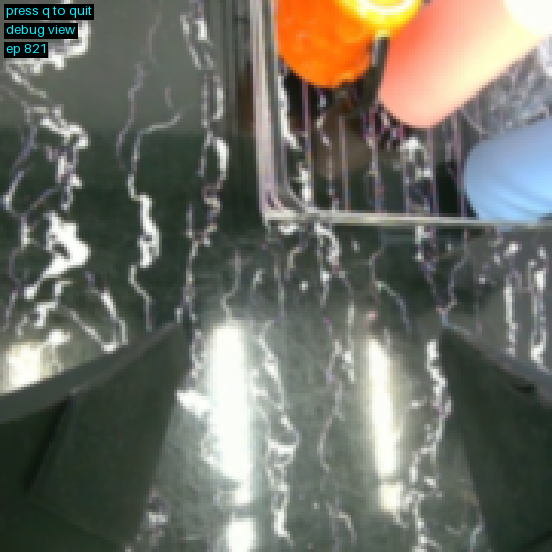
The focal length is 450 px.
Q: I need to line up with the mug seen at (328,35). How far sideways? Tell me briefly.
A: Roughly 0.007m right.
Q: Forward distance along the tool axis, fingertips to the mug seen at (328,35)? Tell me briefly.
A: Around 0.238m to go.
